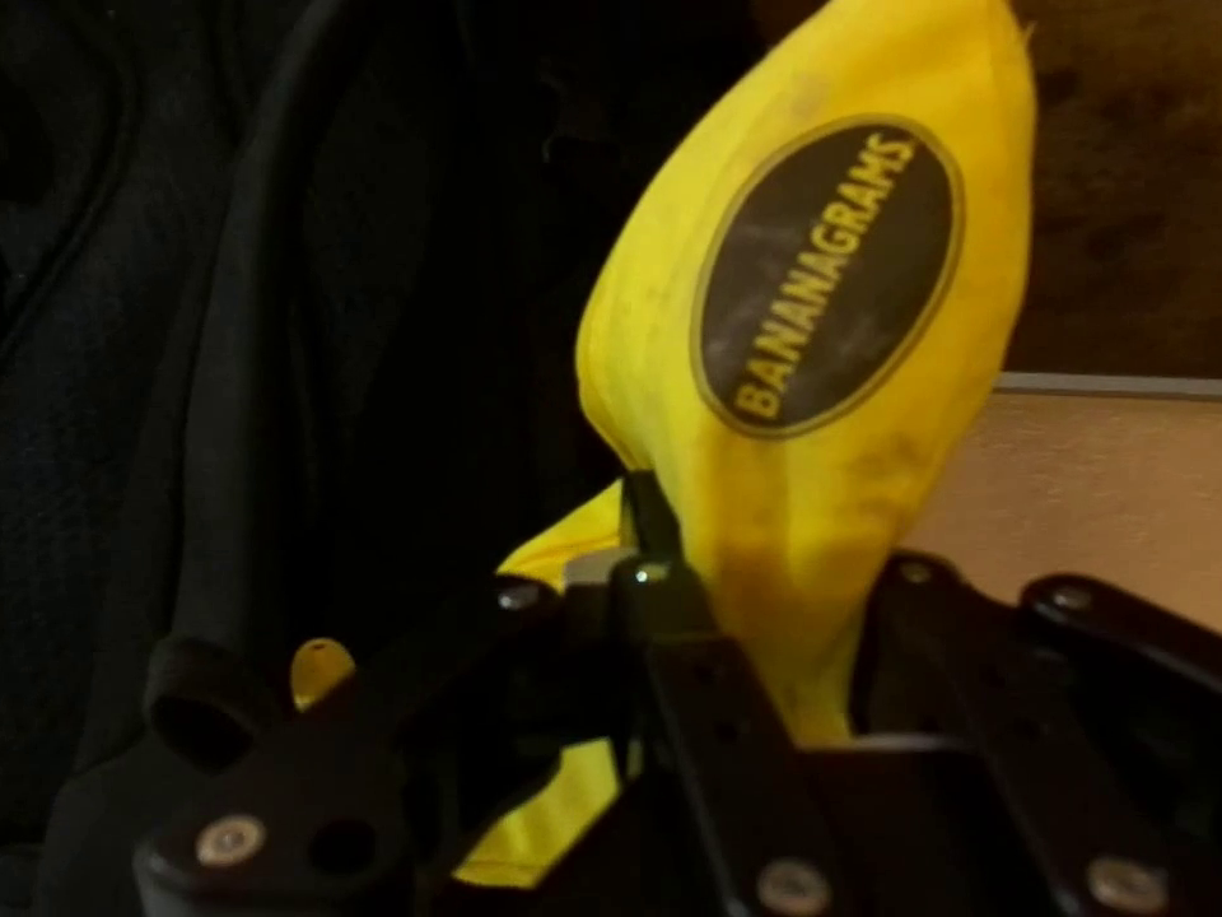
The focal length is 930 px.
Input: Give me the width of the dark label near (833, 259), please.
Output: 2.8 cm
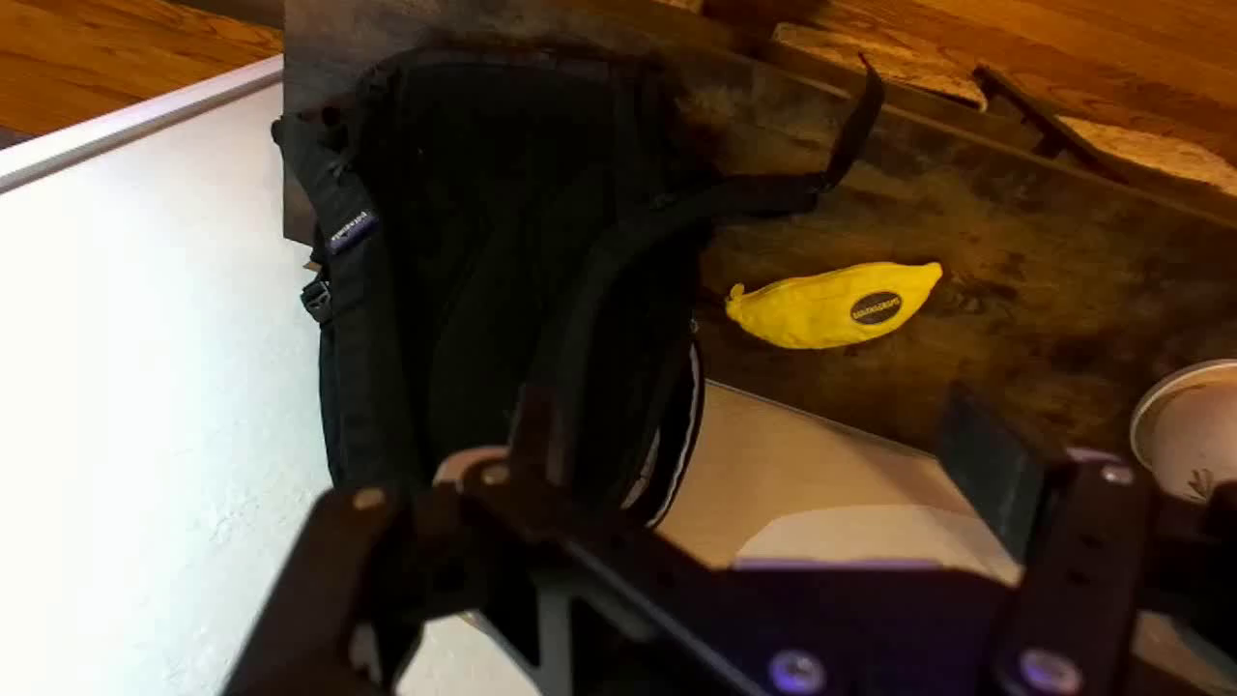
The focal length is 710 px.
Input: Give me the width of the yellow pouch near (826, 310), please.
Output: 7.5 cm
